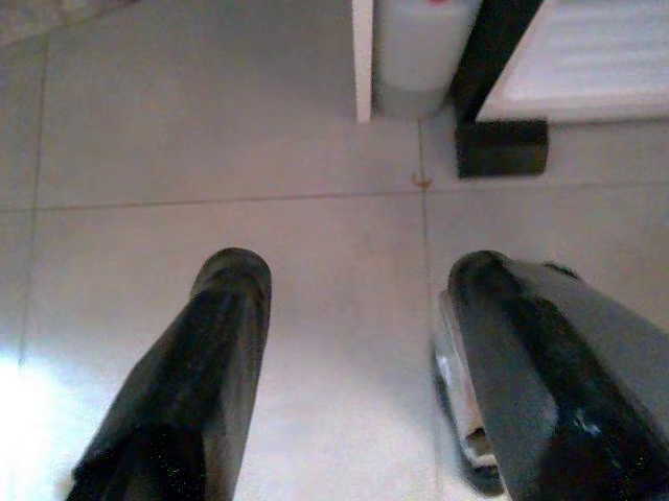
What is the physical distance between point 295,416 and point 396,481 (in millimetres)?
149

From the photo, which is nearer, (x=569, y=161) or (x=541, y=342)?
(x=541, y=342)

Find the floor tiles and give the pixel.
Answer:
(210, 124)

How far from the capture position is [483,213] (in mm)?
568

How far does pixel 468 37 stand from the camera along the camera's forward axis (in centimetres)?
43.0

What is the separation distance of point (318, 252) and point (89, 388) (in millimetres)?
359

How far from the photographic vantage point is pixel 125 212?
1.979ft

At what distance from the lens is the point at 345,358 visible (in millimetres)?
553

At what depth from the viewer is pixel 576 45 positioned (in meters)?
0.499

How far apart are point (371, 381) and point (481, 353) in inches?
19.07

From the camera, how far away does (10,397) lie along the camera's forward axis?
1.885ft

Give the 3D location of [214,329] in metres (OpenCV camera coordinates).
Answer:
(-0.019, 0.013, 0.067)

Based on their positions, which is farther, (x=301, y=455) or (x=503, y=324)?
(x=301, y=455)

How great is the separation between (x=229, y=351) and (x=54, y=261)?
0.659 m

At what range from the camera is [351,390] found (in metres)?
0.546

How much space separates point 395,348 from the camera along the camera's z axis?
550mm

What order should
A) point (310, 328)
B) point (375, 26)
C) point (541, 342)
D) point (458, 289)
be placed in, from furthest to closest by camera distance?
point (310, 328)
point (375, 26)
point (458, 289)
point (541, 342)

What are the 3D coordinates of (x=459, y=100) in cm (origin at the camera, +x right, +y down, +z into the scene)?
(15.2, -18.5, 52.9)
